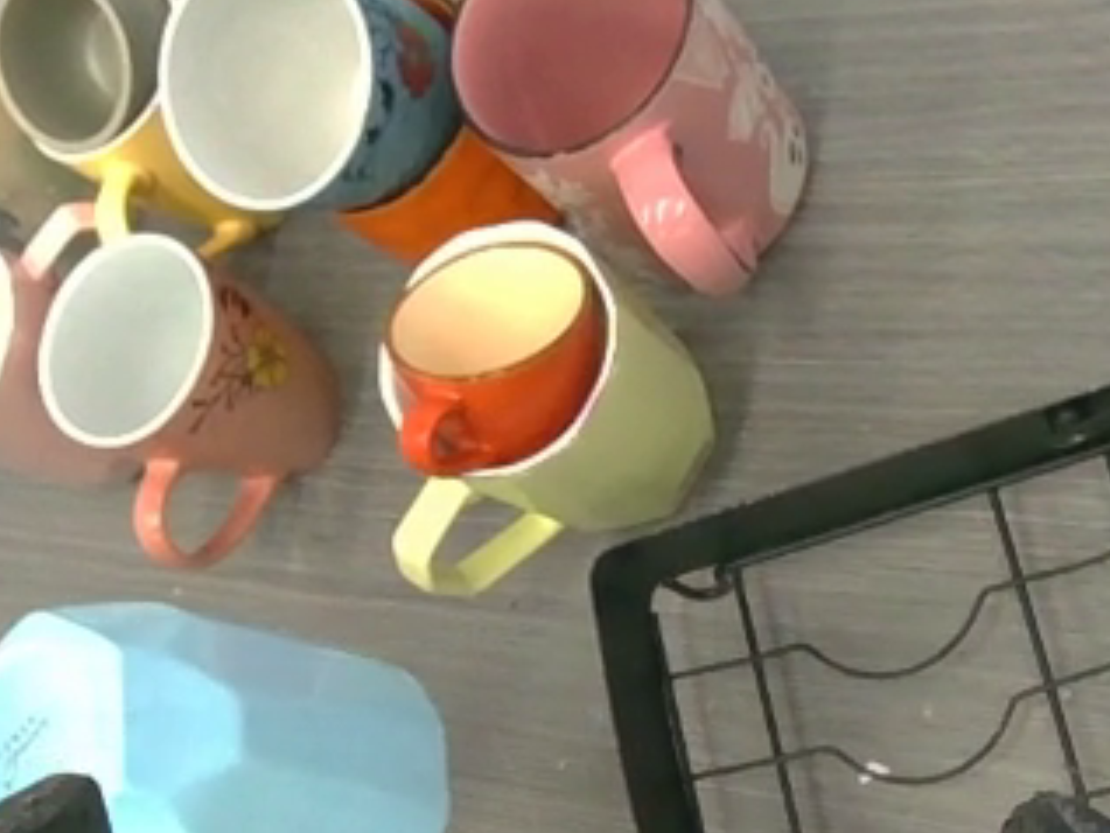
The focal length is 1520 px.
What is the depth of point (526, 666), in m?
0.573
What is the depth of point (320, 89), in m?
0.488
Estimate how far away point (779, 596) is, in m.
0.522
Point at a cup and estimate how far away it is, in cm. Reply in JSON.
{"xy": [625, 99], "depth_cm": 45.7}
